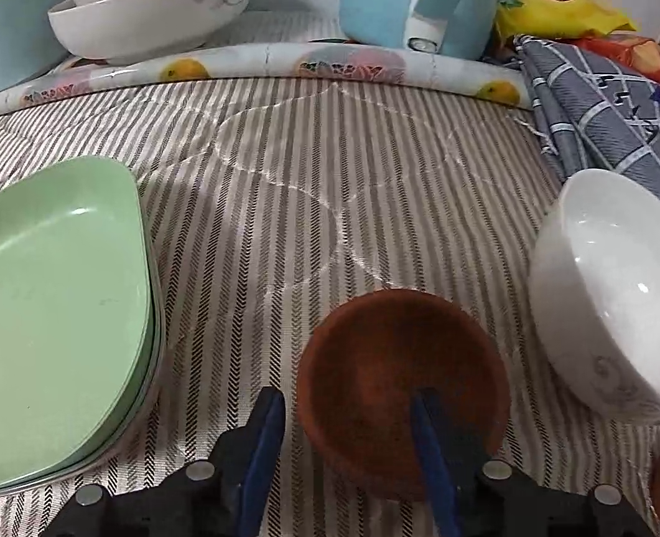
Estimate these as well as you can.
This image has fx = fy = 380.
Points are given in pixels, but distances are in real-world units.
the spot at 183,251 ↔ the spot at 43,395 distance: 4 inches.
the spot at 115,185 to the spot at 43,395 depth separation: 1 inch.
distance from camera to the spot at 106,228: 6 inches.
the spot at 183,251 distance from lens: 7 inches.
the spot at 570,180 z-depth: 5 inches.
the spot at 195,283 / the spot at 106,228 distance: 2 inches.
